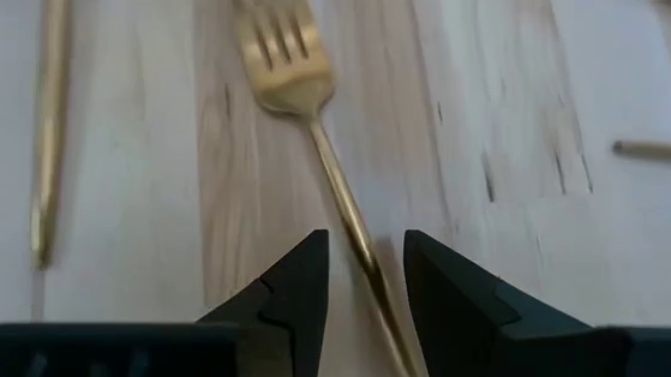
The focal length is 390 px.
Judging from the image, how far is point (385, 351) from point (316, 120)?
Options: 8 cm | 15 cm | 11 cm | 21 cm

8 cm

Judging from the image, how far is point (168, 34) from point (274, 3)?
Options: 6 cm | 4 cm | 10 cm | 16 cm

4 cm

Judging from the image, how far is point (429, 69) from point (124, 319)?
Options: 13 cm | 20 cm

13 cm

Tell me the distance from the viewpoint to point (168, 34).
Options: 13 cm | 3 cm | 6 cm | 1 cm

13 cm

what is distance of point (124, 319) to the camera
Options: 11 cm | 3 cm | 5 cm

11 cm

